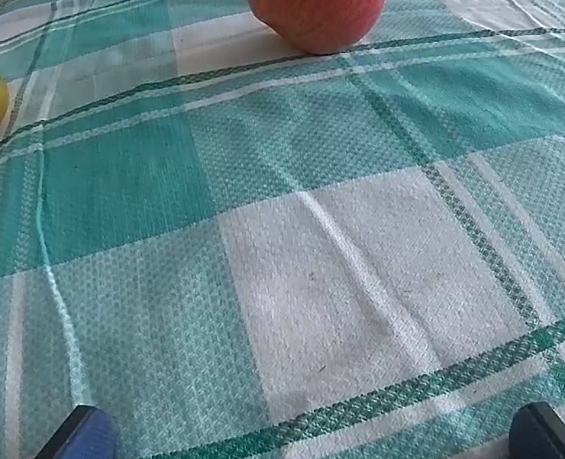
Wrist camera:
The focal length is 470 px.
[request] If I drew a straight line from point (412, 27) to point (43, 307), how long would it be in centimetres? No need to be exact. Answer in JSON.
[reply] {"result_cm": 24}
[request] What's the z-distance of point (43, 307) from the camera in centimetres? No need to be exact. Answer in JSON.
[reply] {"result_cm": 14}
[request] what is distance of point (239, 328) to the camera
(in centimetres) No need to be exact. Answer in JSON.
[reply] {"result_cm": 13}
